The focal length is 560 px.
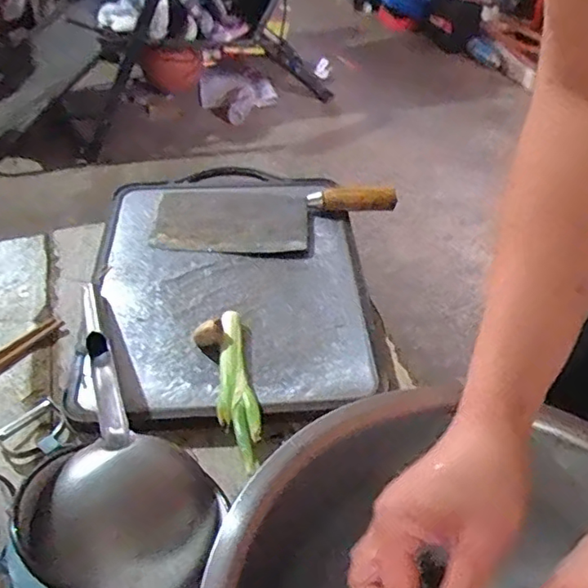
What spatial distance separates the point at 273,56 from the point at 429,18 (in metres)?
0.75

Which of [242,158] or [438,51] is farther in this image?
[438,51]

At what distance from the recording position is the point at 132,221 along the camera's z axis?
0.70 meters

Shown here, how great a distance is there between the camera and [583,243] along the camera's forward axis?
0.32 m

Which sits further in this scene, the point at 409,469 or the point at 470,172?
the point at 470,172

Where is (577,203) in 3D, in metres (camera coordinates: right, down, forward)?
(0.161, -0.051, 0.321)

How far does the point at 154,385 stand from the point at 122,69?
58.07 inches

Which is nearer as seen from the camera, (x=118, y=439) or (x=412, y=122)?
(x=118, y=439)

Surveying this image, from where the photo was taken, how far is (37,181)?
64.48 inches

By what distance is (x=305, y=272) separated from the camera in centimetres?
64.7

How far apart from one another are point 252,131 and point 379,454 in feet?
5.41

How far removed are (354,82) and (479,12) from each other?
68.6 centimetres

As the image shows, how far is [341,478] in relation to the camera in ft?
1.35

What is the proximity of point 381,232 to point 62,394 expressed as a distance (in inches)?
42.83

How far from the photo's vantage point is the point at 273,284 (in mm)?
627

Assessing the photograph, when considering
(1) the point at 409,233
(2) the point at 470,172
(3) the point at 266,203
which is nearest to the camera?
(3) the point at 266,203

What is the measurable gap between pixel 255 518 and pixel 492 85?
2166 mm

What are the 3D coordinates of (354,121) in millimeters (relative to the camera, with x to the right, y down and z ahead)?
(215, -620, 2025)

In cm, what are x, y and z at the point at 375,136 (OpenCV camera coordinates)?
(28.0, -54.3, 194.8)

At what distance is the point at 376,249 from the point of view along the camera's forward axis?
1.44 meters

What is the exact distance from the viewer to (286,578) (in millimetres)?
386

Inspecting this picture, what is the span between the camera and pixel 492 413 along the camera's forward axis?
312 millimetres

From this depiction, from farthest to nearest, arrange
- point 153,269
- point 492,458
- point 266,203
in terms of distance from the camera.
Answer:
1. point 266,203
2. point 153,269
3. point 492,458
